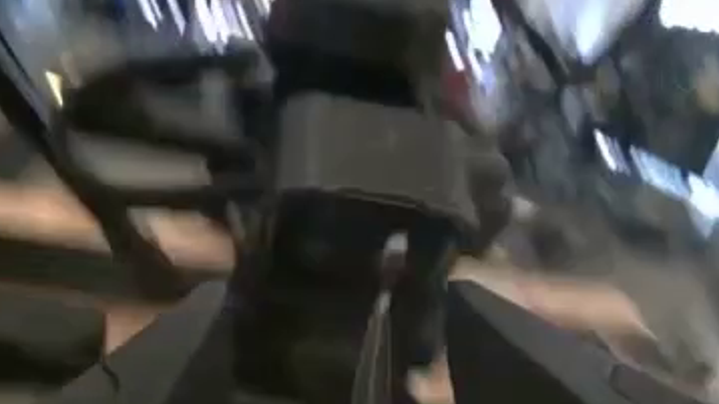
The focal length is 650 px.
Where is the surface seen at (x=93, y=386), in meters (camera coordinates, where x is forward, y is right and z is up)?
(0.066, -0.028, -0.020)

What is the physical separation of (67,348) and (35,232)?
0.449 m

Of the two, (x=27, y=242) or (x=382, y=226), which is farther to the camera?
(x=27, y=242)

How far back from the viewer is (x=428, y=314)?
173 mm

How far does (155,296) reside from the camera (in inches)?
19.30

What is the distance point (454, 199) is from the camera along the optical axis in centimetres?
15.4

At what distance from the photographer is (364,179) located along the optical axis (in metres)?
0.150

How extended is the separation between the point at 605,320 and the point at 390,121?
650 millimetres

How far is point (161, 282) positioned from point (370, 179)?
37.6cm

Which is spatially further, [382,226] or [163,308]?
[163,308]

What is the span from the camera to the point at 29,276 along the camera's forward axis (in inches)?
18.78

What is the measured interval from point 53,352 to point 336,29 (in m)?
0.123

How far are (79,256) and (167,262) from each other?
9.3cm

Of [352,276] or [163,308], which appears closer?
[352,276]

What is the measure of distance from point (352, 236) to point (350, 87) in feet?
0.224

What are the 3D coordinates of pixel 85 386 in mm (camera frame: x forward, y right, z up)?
(64, -28, -19)

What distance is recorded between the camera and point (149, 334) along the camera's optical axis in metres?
0.079

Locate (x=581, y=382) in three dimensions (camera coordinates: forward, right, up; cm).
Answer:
(7.4, 2.4, -2.0)

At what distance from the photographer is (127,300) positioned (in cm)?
48.7

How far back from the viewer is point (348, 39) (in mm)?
203

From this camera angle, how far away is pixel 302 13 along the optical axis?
0.203 meters
